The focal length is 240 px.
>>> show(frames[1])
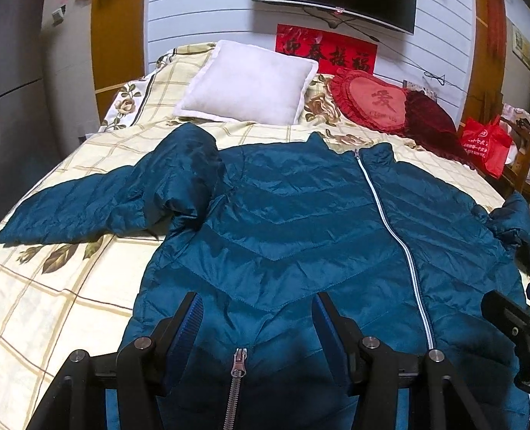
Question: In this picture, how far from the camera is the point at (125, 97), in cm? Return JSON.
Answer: {"estimate_cm": 69.4}

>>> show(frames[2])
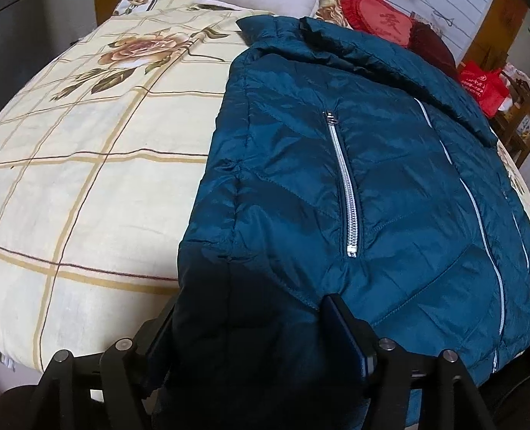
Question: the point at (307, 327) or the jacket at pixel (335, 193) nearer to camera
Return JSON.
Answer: {"estimate": "point at (307, 327)"}

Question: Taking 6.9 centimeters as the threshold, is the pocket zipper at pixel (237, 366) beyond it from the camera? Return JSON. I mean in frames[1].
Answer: {"estimate": true}

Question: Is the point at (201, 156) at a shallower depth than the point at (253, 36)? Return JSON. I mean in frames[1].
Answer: {"estimate": true}

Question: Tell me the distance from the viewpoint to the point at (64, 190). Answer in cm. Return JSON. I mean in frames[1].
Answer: {"estimate_cm": 29.5}

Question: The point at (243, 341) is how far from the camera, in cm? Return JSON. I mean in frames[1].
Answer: {"estimate_cm": 15.9}

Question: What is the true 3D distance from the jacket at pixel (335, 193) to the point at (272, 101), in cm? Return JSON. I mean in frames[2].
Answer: {"estimate_cm": 10.0}

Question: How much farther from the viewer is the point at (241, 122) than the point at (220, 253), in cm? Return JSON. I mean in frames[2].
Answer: {"estimate_cm": 5.1}

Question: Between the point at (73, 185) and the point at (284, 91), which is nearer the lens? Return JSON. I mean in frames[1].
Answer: {"estimate": "point at (73, 185)"}

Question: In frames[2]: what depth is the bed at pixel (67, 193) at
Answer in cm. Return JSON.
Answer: {"estimate_cm": 13.2}

